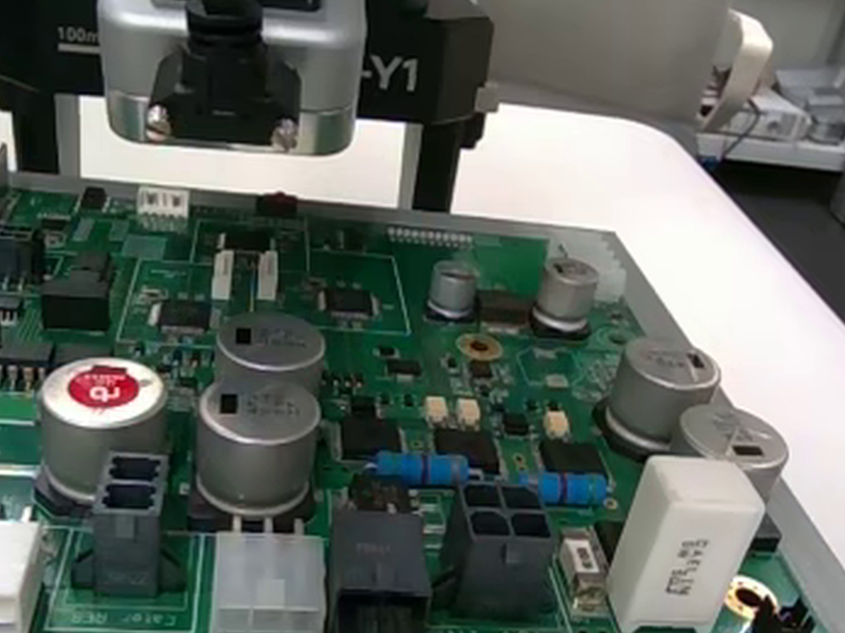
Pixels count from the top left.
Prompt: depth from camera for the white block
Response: Around 123 mm.

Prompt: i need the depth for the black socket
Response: Around 122 mm.

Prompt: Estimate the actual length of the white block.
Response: Around 25 mm.

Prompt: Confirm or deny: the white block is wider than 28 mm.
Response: No.

